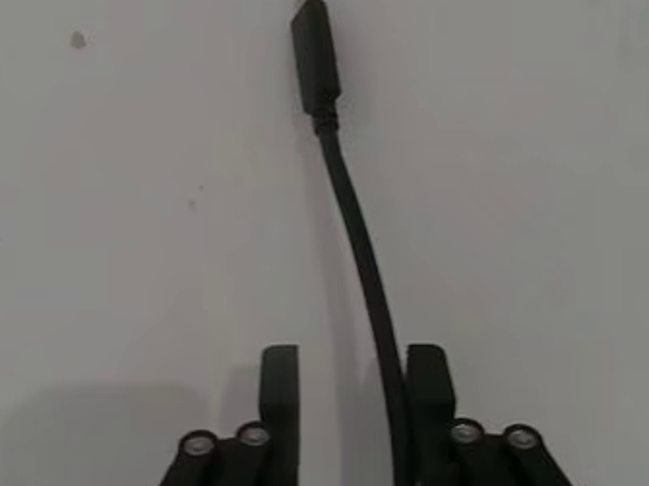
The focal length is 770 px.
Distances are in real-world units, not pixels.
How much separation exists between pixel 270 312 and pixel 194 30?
8.2cm

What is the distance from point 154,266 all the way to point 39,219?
0.035 m

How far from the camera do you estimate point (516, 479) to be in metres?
0.141

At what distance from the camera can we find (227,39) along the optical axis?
0.207 meters

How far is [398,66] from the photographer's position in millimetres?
197

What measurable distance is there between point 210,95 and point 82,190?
4.2 centimetres

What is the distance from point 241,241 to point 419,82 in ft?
0.197

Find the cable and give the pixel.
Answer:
(357, 231)

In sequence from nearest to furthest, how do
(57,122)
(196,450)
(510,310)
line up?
(196,450) < (510,310) < (57,122)

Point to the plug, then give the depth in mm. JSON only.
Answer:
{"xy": [316, 62], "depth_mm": 189}

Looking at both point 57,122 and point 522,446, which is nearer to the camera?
point 522,446

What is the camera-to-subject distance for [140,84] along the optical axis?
0.681ft

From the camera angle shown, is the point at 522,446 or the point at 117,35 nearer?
the point at 522,446

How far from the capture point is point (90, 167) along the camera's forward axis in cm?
20.3

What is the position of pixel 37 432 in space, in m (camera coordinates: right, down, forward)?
(-0.071, 0.047, 0.185)

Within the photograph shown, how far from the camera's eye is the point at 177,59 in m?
0.208

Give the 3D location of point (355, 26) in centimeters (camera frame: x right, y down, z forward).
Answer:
(0.8, -5.7, 20.2)

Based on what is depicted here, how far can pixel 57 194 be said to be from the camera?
0.665 ft

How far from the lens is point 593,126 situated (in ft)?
0.602
